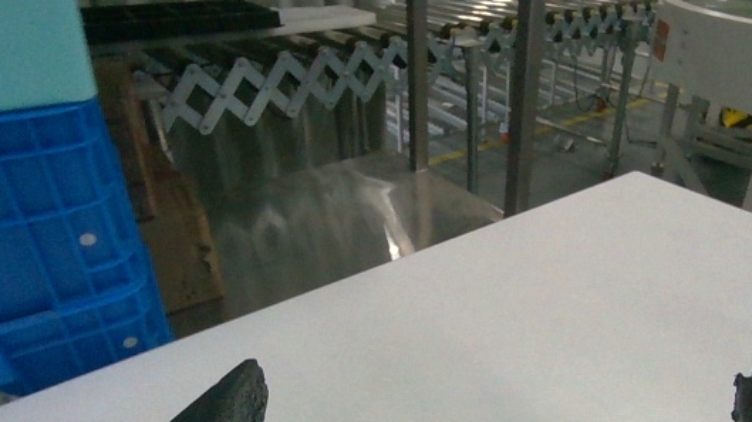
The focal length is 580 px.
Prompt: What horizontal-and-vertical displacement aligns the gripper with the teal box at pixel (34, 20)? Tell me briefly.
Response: 0.292 m left and 0.007 m up, then it's aligned.

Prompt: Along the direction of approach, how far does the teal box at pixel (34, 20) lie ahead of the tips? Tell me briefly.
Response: 0.338 m along the approach axis.

